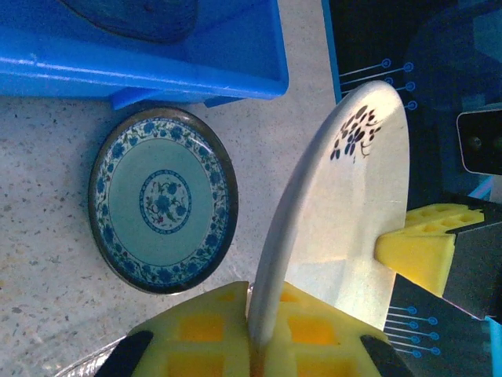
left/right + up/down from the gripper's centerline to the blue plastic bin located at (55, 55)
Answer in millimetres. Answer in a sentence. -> I'd say 71 mm left and 66 mm up.
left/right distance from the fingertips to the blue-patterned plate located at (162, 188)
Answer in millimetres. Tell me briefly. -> Just about 78 mm left.
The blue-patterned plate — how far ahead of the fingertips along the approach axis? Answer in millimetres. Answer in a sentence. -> I'd say 159 mm.
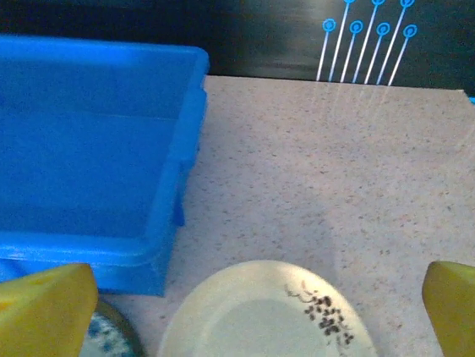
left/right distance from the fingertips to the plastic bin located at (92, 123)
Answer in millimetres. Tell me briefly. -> Just about 197 mm left.
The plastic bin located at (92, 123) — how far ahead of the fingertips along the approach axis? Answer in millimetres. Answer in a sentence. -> I'd say 303 mm.
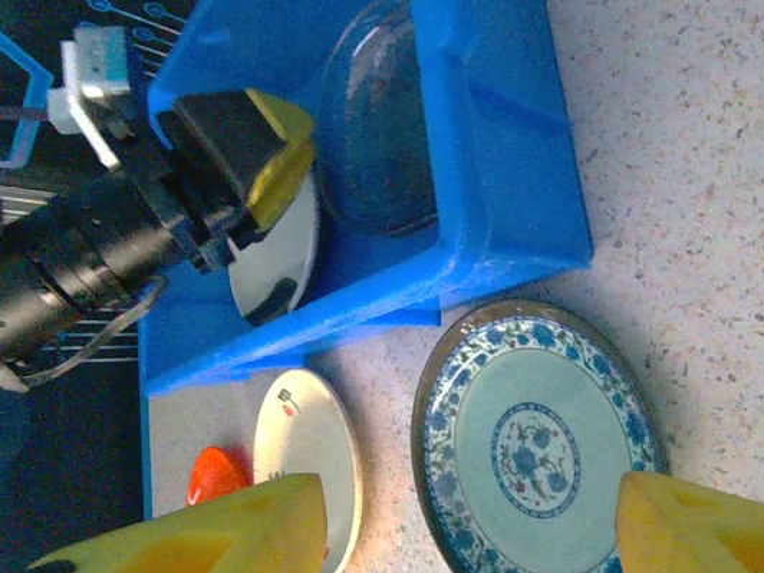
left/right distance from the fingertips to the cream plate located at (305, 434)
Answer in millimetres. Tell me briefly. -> Just about 122 mm left.
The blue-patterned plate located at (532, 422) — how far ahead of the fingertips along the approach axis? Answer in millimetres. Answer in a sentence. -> I'd say 146 mm.
